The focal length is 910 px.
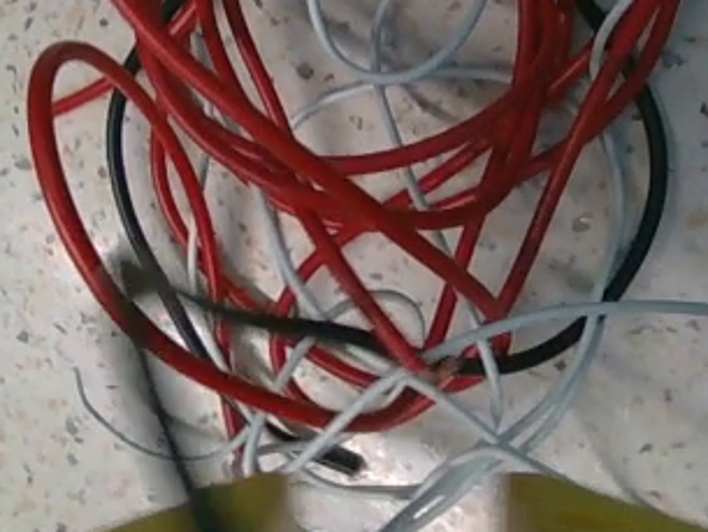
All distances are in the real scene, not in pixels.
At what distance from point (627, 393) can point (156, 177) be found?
0.10m

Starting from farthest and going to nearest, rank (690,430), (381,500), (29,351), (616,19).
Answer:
(29,351)
(381,500)
(690,430)
(616,19)

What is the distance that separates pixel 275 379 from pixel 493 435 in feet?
0.15

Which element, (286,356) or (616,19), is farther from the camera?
(286,356)

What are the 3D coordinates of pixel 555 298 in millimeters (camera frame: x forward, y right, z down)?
(174, 39, 6)

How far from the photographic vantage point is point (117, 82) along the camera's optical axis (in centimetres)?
17.8

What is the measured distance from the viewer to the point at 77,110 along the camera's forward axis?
0.20 meters

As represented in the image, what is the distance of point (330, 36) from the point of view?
0.587 ft

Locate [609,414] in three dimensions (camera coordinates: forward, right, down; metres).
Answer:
(0.175, 0.049, 0.028)

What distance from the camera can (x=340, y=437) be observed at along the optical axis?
189 mm

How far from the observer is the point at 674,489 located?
0.17 metres

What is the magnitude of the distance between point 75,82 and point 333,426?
3.65 inches

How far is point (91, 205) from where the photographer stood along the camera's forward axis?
20.2 centimetres

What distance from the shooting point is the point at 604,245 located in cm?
17.0

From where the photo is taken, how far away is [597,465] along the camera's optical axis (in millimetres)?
177

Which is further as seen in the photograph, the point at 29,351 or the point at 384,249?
the point at 29,351

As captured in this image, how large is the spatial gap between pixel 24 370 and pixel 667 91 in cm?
15.3

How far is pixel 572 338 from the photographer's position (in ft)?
0.56

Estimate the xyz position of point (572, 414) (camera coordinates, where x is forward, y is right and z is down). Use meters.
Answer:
(0.177, 0.042, 0.028)

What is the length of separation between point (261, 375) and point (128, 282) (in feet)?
0.12

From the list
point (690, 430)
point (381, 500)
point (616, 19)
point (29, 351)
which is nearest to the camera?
point (616, 19)

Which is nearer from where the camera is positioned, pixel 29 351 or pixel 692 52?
pixel 692 52

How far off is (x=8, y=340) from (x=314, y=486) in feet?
0.26
